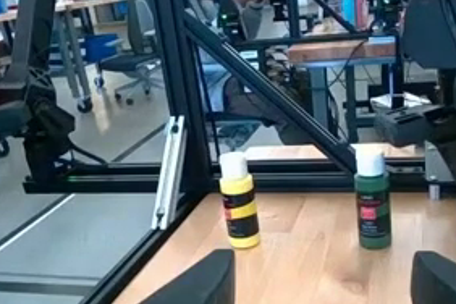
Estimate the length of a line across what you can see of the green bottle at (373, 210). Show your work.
True size ≈ 9.9 cm
Endpoints: (370, 148), (375, 247)
Size in the image = √((375 − 370)² + (247 − 148)²) = 99 px
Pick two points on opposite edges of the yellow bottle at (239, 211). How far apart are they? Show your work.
True size ≈ 10.3 cm
Endpoints: (232, 152), (244, 248)
Size in the image = √((244 − 232)² + (248 − 152)²) = 97 px
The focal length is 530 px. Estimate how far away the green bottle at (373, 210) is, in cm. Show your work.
Distance from the camera = focal length × true size ÷ size in the image = 530 × 9.9 ÷ 99 = 53.0 cm
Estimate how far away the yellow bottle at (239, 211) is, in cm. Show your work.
Distance from the camera = focal length × true size ÷ size in the image = 530 × 10.3 ÷ 97 = 56.3 cm
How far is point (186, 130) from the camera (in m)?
0.679
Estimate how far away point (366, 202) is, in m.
0.512
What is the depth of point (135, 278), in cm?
52.9
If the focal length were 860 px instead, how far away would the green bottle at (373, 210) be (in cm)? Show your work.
Distance from the camera = focal length × true size ÷ size in the image = 860 × 9.9 ÷ 99 = 86.0 cm
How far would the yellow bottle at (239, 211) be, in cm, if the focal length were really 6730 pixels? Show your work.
Distance from the camera = focal length × true size ÷ size in the image = 6730 × 10.3 ÷ 97 = 714.6 cm
